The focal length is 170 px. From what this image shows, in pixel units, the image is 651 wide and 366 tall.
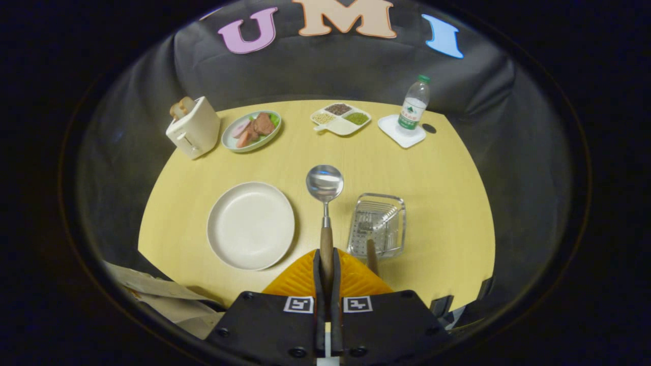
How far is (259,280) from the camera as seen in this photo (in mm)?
272

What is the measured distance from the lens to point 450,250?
10.74 inches

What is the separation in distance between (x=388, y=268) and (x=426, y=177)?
265 mm

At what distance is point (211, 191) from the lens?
1.254 feet

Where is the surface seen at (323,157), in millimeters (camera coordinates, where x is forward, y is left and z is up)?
(417, 13, 93)

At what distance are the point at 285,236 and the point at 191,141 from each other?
0.460 meters

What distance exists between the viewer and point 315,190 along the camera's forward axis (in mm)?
197

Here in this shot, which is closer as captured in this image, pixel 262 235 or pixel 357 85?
pixel 262 235

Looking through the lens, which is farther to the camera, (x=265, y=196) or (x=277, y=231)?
(x=265, y=196)

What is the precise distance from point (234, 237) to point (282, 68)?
718 millimetres

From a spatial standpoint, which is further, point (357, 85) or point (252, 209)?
point (357, 85)

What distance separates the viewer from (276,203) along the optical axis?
0.346 metres

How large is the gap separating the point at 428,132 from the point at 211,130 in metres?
0.745

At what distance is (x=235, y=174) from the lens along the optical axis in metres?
0.406

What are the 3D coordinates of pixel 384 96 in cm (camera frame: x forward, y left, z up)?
(57.9, -24.2, 46.0)

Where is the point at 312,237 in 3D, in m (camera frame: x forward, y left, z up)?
(0.317, 0.032, -0.109)

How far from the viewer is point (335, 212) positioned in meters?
0.341

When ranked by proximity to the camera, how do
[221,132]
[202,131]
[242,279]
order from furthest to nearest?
[221,132]
[202,131]
[242,279]

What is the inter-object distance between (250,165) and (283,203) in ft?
0.586

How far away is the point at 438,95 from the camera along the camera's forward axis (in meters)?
0.447

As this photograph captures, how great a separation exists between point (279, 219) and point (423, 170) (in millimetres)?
372

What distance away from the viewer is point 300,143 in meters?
0.449

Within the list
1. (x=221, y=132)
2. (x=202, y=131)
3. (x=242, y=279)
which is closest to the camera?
(x=242, y=279)
